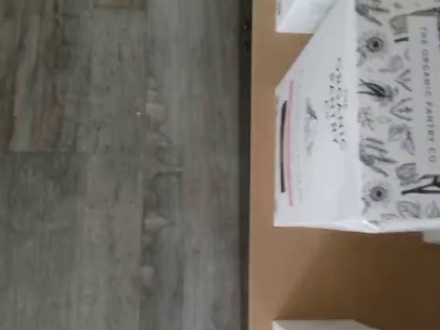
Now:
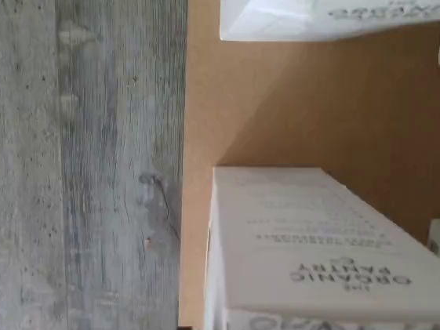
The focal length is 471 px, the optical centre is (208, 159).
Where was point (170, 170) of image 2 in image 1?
[226, 327]
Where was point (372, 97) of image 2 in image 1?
[383, 264]
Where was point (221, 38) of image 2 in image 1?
[275, 225]
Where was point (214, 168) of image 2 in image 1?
[274, 322]
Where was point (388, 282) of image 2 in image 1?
out of view
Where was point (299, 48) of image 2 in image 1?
[328, 231]
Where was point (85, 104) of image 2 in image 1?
[160, 274]
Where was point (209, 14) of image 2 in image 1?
[266, 209]
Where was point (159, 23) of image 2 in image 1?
[217, 212]
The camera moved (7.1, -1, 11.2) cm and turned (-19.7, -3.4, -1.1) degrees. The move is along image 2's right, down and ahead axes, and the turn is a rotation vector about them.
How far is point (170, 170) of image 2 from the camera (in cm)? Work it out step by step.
Match in image 1: (226, 327)
Lens distortion: small
With the camera's turn undone = (226, 327) rotated by (19.7, 3.4, 1.1) degrees = (251, 159)
Parallax in x = 251 − 170 = 81 px
Pixels from centre = 251 − 208 = 43 px
Depth = (focal length × move right − pixels from centre × move ahead) ÷ parallax = (471 × 7.1 − 43 × 11.2) ÷ 81 = (3344.1 − 481.6) ÷ 81 = 2862.5 ÷ 81 = 35.3 cm
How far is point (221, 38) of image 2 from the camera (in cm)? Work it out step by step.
Match in image 1: (275, 225)
Lens distortion: small
With the camera's turn undone = (275, 225) rotated by (19.7, 3.4, 1.1) degrees = (305, 63)
Parallax in x = 305 − 221 = 84 px
Pixels from centre = 305 − 208 = 97 px
Depth = (focal length × move right − pixels from centre × move ahead) ÷ parallax = (471 × 7.1 − 97 × 11.2) ÷ 84 = (3344.1 − 1086.4) ÷ 84 = 2257.7 ÷ 84 = 26.9 cm
